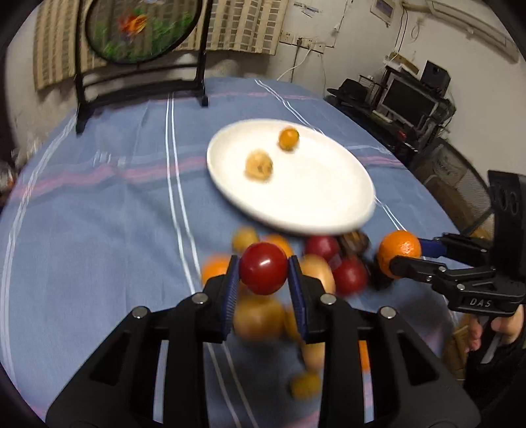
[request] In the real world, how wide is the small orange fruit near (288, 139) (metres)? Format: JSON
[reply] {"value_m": 0.035}
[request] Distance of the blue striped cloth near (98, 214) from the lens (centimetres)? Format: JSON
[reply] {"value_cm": 18.6}
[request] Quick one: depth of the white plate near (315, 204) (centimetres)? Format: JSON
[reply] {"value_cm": 27.1}
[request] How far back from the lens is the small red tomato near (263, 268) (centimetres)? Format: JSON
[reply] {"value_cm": 10.8}
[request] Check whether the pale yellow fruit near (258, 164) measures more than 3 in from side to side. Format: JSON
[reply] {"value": false}
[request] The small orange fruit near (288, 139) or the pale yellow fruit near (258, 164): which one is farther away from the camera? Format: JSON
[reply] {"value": "small orange fruit"}
